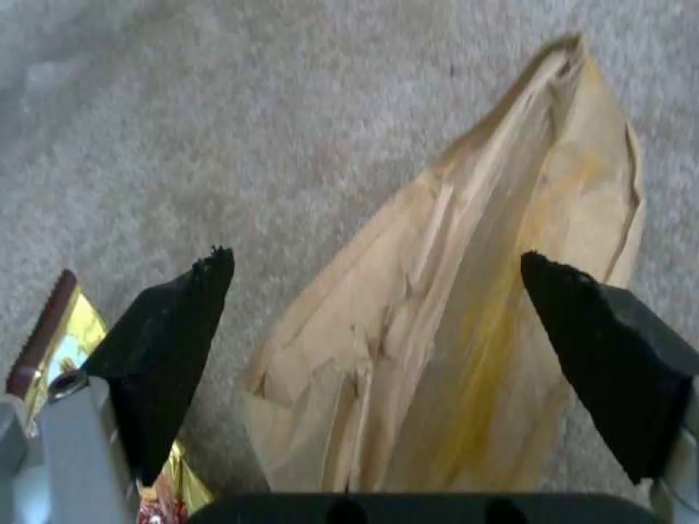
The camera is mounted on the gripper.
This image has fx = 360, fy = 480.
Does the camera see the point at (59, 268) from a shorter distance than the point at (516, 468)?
no
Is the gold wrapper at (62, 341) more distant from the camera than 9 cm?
yes
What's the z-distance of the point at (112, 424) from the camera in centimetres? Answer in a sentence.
In this image, the depth of the point at (112, 424) is roughly 7 cm.
